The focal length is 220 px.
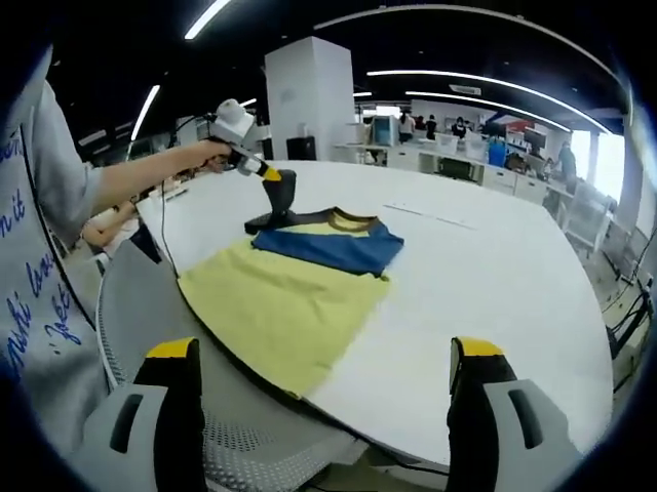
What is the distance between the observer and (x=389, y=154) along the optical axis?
7.661ft

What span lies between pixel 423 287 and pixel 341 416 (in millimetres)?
250

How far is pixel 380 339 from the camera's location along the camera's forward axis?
10.43 inches

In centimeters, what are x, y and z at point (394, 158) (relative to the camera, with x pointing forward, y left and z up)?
(232.4, -82.2, 104.1)

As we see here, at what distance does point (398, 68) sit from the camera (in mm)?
3450

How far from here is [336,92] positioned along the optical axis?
2734 mm

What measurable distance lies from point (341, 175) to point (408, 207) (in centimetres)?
49.9

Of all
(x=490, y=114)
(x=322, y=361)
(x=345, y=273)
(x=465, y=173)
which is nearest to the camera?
(x=322, y=361)

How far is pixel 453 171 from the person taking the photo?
2.766m

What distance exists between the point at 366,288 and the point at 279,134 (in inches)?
136.98

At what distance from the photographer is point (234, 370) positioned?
0.756 ft

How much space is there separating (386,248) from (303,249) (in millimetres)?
176

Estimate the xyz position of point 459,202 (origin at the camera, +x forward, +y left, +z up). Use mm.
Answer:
(694, -505, 166)

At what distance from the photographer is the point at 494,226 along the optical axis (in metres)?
0.521

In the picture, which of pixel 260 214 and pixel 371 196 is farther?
pixel 371 196

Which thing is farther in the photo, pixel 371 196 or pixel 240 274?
pixel 371 196

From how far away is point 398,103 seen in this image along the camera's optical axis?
213.31 inches
